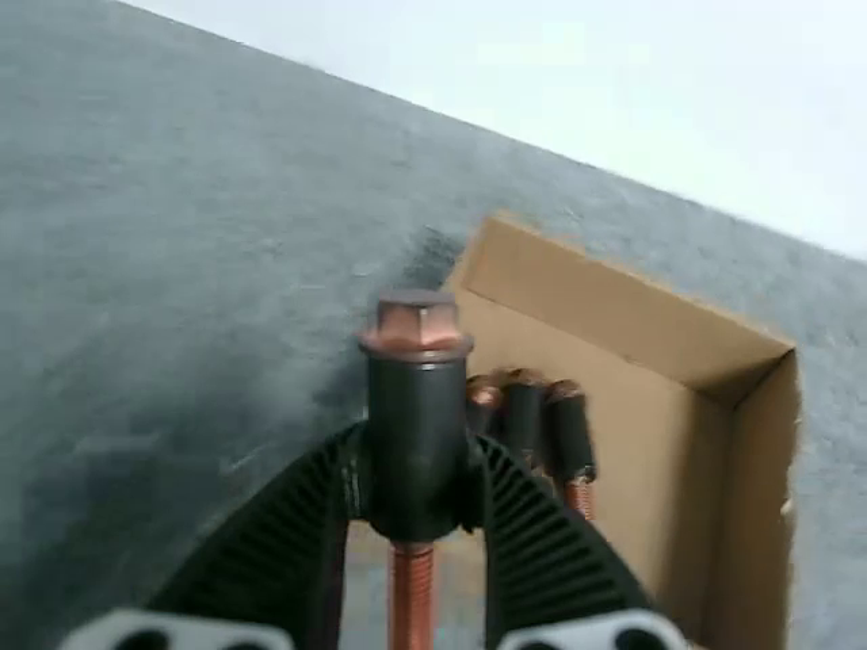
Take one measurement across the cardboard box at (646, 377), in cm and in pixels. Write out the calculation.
True size ≈ 16.3 cm
Endpoints: (530, 231), (789, 555)
Apparent size = √((789 − 530)² + (555 − 231)²) = 415 px
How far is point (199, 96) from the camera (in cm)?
38.3
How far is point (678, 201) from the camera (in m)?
0.415
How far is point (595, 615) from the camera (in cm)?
8.0
